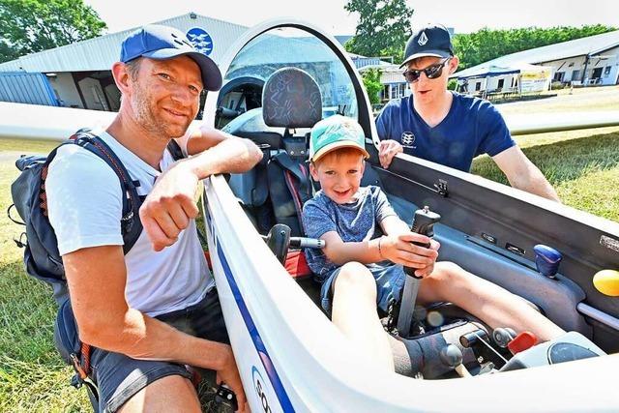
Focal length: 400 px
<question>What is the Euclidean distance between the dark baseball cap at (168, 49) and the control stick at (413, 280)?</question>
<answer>72.9 cm</answer>
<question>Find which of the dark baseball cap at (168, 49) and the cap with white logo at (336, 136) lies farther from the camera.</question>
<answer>The cap with white logo</answer>
